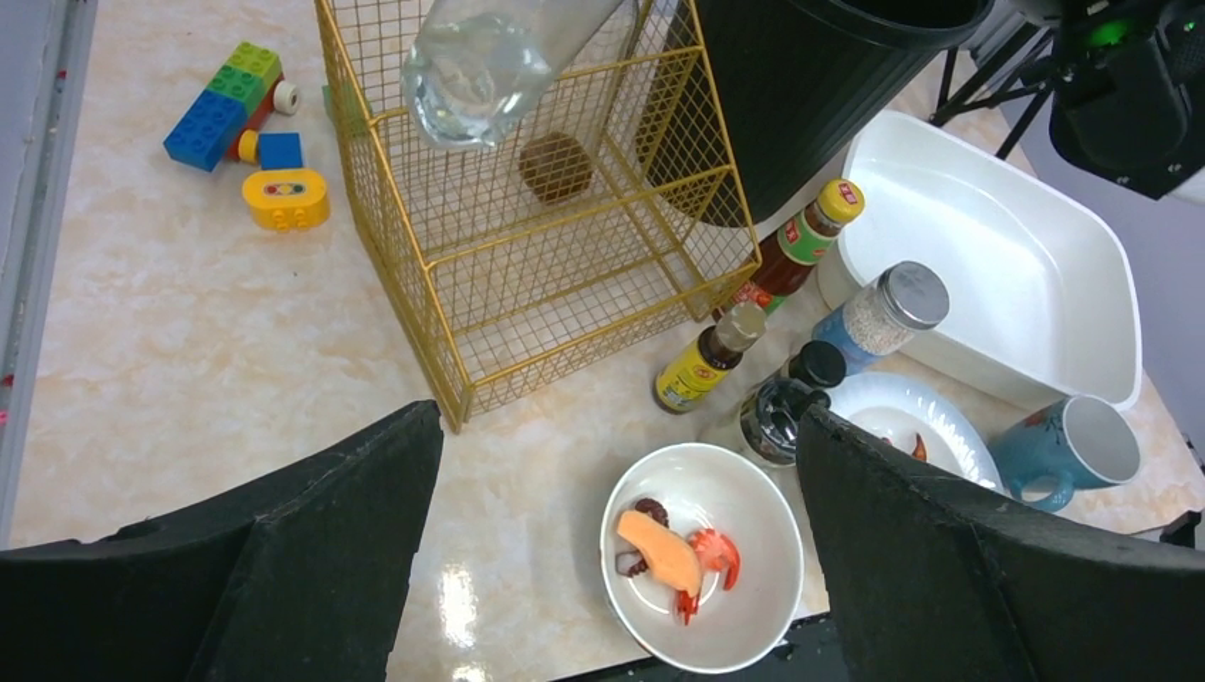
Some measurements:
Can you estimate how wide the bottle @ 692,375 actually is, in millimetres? Best guess: 34 mm.
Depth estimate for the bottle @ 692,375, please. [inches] Looks like 19.0 in.
